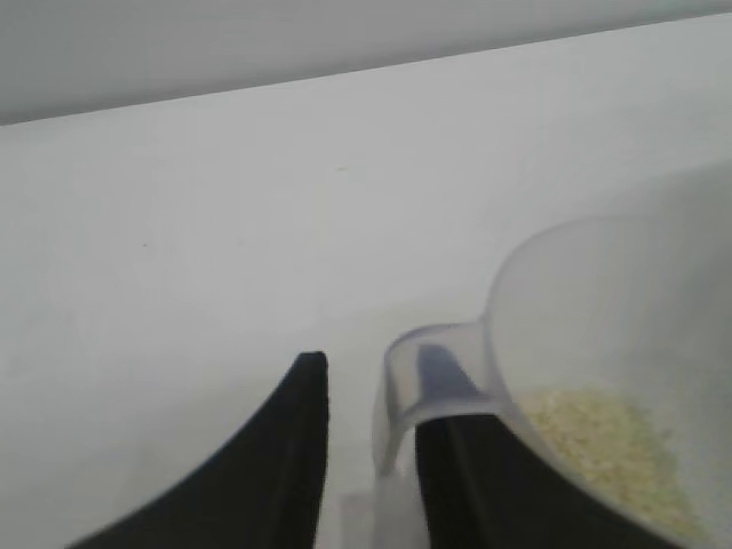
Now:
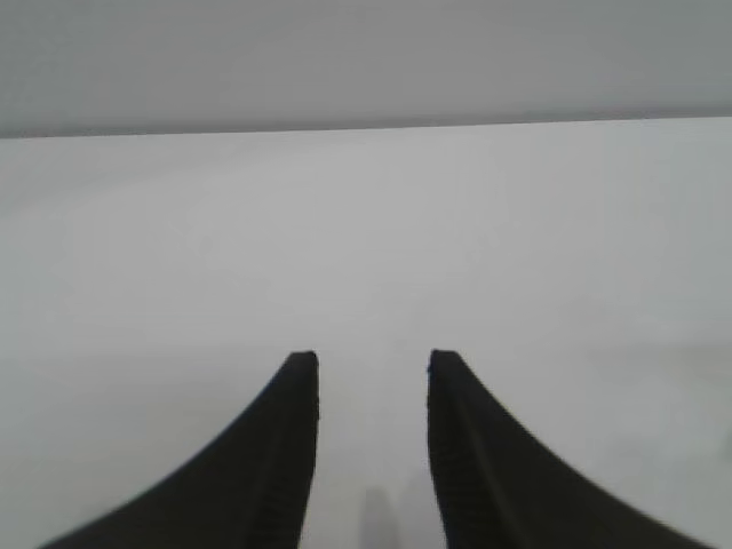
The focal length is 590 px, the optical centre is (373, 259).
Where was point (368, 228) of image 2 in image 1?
[45, 227]
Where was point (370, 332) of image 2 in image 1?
[18, 353]
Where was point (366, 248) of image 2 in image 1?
[37, 252]
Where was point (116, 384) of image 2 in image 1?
out of view
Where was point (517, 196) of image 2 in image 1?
[230, 163]
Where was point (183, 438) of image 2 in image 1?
out of view
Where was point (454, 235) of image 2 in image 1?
[149, 218]
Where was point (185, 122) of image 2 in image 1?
out of view
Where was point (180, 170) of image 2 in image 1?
out of view
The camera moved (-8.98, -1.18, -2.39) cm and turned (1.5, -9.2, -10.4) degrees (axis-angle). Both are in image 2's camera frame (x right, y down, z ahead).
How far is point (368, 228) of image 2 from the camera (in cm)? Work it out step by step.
Match in image 1: (45, 227)
Lens distortion: small
Without the rotation = (45, 227) rotated by (-1.5, 9.2, 10.4) degrees = (169, 198)
Parallax in x = 169 - 368 = -199 px
Pixels from centre = 169 - 373 = -204 px
Depth = (focal length × move right - pixels from centre × move ahead) / parallax = (590 × (-8.98) - (-204) × (-2.39)) / (-199) = (-5298.2 - 487.56) / (-199) = -5785.76 / (-199) = 29.1 cm
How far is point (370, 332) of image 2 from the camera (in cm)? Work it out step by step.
Match in image 1: (18, 353)
Lens distortion: small
Without the rotation = (18, 353) rotated by (-1.5, 9.2, 10.4) degrees = (124, 308)
Parallax in x = 124 - 370 = -246 px
Pixels from centre = 124 - 373 = -249 px
Depth = (focal length × move right - pixels from centre × move ahead) / parallax = (590 × (-8.98) - (-249) × (-2.39)) / (-246) = (-5298.2 - 595.11) / (-246) = -5893.31 / (-246) = 24.0 cm
